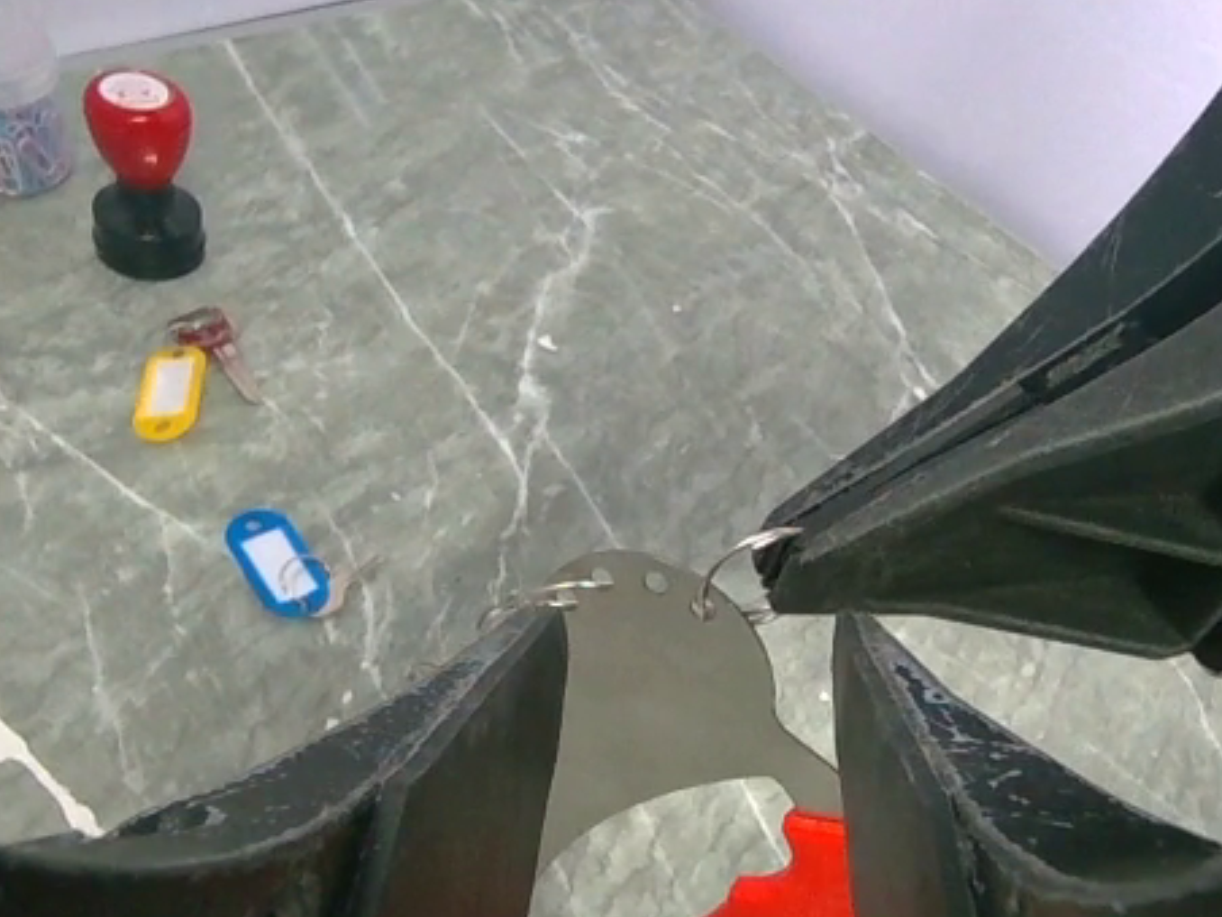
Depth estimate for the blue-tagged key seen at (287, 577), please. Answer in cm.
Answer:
36.4 centimeters
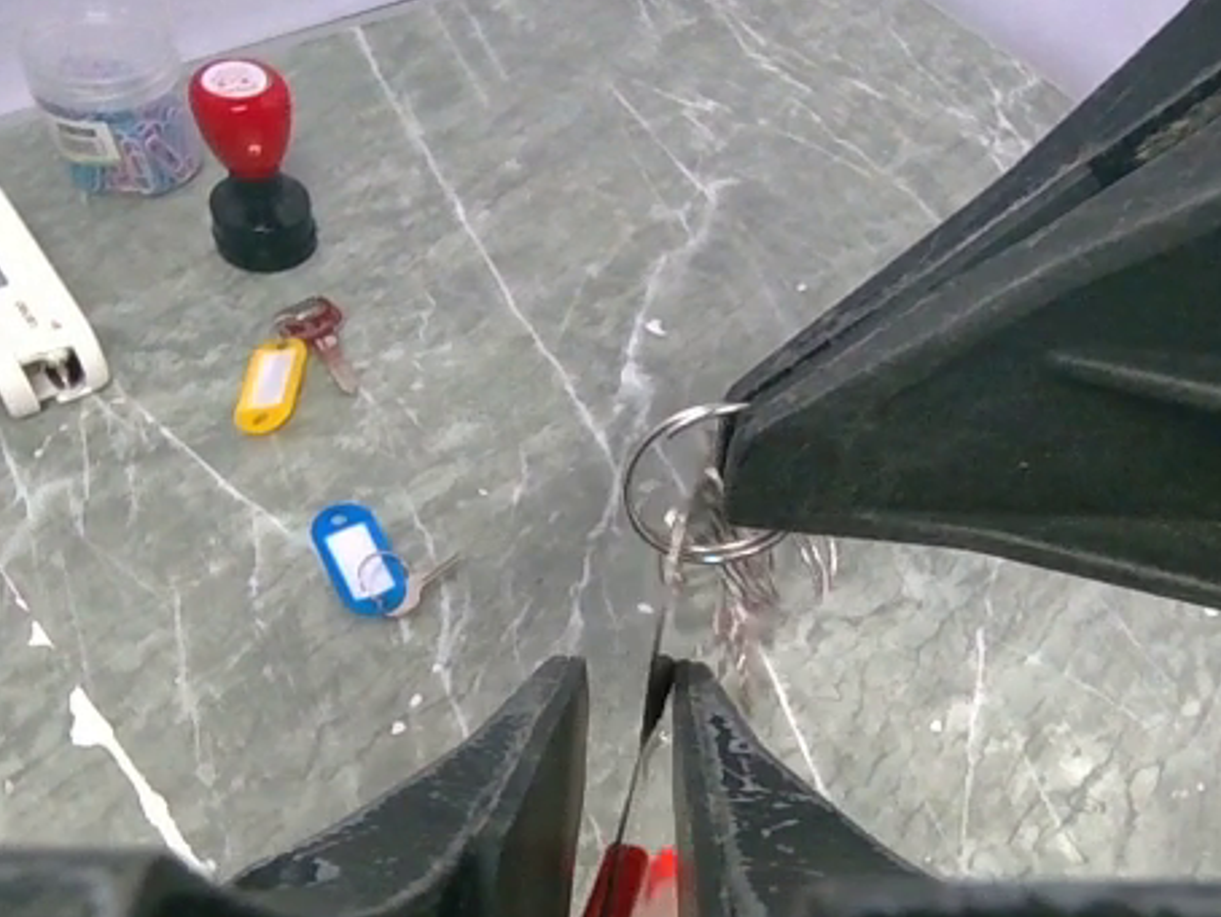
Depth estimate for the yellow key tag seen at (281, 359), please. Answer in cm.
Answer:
40.2 centimeters
